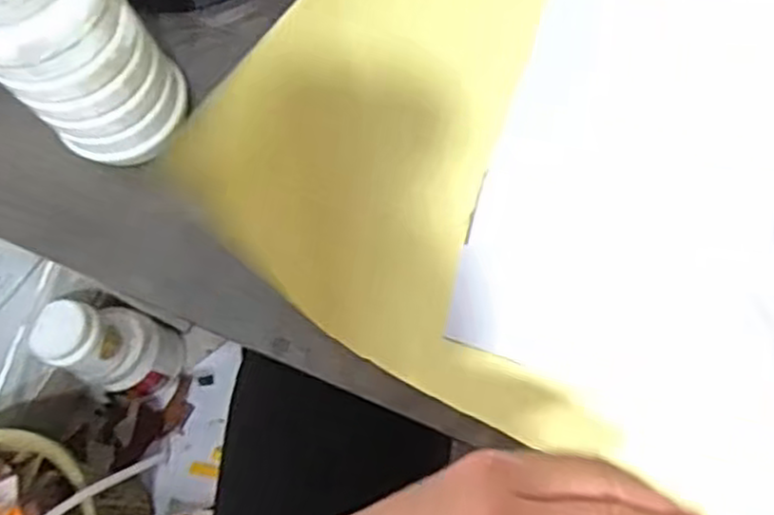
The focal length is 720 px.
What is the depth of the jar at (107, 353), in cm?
100.4
